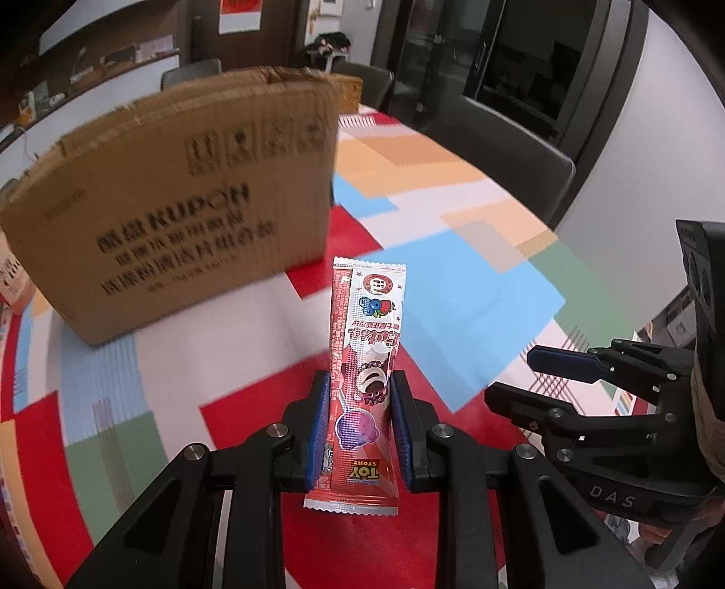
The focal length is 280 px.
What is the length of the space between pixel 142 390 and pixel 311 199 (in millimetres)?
186

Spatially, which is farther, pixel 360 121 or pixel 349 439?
pixel 360 121

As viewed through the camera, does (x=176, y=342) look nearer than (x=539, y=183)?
Yes

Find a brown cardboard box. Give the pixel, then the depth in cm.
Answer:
(181, 200), 12.6 cm

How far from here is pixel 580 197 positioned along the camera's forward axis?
2.639 ft

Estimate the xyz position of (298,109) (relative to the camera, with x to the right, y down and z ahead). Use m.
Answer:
(-0.034, -0.109, 0.122)

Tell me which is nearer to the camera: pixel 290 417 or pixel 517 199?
pixel 290 417

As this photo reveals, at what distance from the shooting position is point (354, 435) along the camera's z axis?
0.353 feet

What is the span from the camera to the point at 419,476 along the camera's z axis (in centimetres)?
6.6

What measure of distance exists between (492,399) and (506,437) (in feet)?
0.225

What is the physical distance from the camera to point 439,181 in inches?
14.89

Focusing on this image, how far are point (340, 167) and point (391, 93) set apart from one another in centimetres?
176.9

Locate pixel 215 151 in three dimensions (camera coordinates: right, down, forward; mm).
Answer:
(-76, -84, 117)

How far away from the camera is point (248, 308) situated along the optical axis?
0.676ft

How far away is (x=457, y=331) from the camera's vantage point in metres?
0.222

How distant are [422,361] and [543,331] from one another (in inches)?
5.75

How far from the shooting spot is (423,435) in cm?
8.1

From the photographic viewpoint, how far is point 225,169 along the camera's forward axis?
5.07 inches
